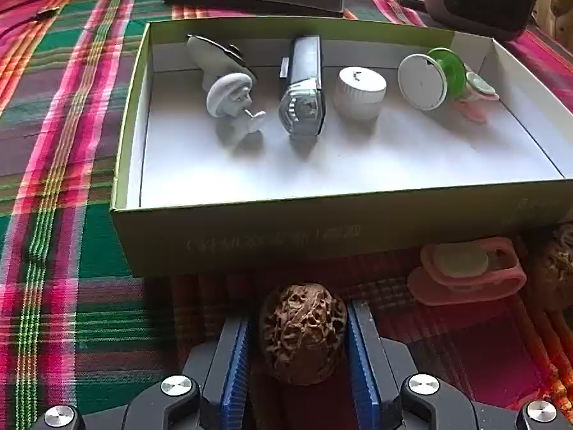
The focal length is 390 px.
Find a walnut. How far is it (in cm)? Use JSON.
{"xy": [302, 331], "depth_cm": 10.2}
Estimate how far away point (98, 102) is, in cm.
19.8
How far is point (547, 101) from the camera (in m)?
0.208
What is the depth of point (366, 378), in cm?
7.9
